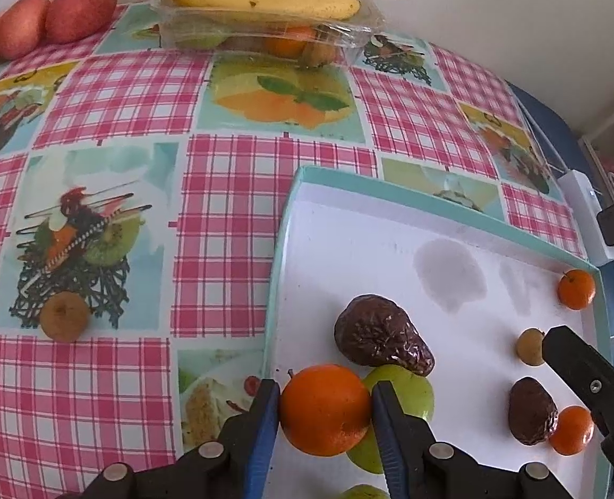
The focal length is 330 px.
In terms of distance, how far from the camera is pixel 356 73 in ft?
0.874

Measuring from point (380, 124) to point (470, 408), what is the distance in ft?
0.672

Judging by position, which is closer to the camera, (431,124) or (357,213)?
(357,213)

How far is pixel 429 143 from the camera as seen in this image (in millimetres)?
236

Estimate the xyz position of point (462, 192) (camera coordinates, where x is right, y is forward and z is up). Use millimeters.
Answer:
(116, 225, 47)

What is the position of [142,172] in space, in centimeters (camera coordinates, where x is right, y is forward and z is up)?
(-9.7, 17.3, 4.8)

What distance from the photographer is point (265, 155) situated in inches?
7.62

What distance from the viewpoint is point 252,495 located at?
0.060m

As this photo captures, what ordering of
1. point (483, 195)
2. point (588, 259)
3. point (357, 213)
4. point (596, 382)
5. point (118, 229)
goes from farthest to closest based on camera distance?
1. point (588, 259)
2. point (483, 195)
3. point (357, 213)
4. point (118, 229)
5. point (596, 382)

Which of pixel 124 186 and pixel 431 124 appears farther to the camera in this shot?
pixel 431 124

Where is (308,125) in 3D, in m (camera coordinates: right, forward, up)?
(0.001, 0.212, 0.085)

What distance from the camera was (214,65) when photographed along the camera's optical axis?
0.741 ft

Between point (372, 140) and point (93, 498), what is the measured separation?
0.777ft

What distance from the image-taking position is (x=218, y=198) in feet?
0.588

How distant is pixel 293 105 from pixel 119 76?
0.470 ft

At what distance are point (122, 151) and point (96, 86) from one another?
3.34 inches

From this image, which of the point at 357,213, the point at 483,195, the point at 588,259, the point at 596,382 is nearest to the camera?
the point at 596,382

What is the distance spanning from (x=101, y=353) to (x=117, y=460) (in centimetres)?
5.3

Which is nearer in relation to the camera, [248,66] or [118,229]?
[118,229]

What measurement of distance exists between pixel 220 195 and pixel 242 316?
70 millimetres

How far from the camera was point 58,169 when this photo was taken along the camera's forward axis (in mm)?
161

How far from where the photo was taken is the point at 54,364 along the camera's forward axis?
0.397ft

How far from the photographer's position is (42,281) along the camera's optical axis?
0.445 ft
